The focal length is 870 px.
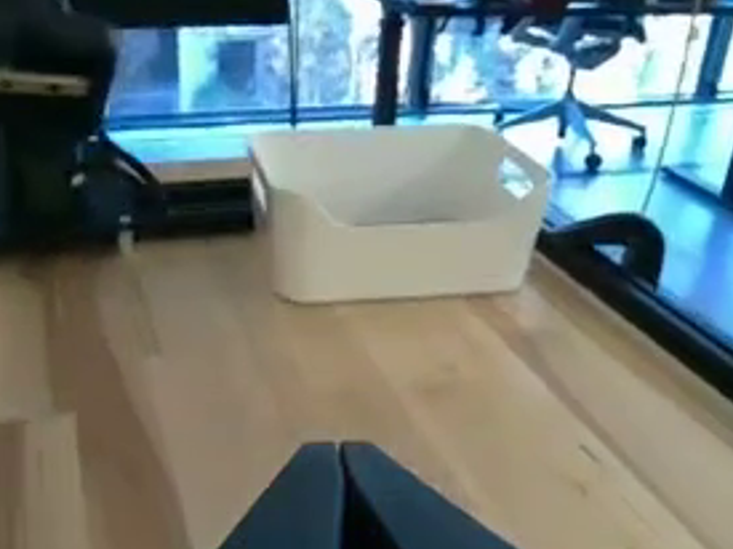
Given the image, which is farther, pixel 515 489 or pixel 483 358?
pixel 483 358

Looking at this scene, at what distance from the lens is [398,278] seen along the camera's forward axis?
58.3cm

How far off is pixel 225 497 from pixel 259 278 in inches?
9.23

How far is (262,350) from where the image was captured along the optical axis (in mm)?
517

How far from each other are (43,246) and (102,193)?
6.1 centimetres

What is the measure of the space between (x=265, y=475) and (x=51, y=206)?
31.0 centimetres

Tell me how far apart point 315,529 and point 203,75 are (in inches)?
133.44

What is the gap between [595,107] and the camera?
377.6 cm

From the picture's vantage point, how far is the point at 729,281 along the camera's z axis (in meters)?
2.78

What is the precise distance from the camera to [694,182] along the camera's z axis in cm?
349.6

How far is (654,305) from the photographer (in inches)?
22.88

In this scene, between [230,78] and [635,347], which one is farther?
[230,78]

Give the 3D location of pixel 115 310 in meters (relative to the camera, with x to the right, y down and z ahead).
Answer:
(-0.163, 0.023, 0.545)

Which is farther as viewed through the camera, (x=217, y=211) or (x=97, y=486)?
(x=217, y=211)

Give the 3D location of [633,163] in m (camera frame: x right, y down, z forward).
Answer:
(1.075, -0.446, 3.715)

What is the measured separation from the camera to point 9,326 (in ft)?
1.69

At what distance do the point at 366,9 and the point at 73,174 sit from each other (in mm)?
2903

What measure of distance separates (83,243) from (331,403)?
26.3 centimetres

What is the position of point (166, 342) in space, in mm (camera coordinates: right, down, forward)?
(-123, 42, 517)

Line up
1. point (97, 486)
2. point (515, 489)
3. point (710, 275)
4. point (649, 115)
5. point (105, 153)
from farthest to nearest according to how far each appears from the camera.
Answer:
point (649, 115), point (710, 275), point (105, 153), point (515, 489), point (97, 486)

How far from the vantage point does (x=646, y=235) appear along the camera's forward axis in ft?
2.17

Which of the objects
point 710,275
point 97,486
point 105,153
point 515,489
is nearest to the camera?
point 97,486

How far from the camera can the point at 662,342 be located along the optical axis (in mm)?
563
